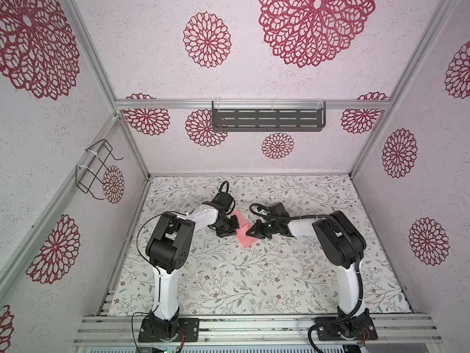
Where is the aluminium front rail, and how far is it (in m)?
(94, 330), 0.766 m
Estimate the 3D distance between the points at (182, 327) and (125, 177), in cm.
72.0
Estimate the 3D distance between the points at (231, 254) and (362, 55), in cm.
93.0
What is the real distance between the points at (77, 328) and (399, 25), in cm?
153.0
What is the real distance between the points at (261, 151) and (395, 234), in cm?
73.4
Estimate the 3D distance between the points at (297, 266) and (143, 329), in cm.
61.3
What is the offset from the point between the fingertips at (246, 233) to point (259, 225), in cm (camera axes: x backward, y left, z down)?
8.3, -4.9, -5.0
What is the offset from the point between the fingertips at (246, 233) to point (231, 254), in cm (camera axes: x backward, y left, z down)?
6.0, 7.0, 7.7
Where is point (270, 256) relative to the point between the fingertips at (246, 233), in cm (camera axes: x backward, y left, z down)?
6.8, -9.9, 8.7
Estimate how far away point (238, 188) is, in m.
1.188
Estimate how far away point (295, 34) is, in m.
0.771
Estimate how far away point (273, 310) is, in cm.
79.7
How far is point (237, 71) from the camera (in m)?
0.862
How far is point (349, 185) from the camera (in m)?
1.191
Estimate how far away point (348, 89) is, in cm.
92.2
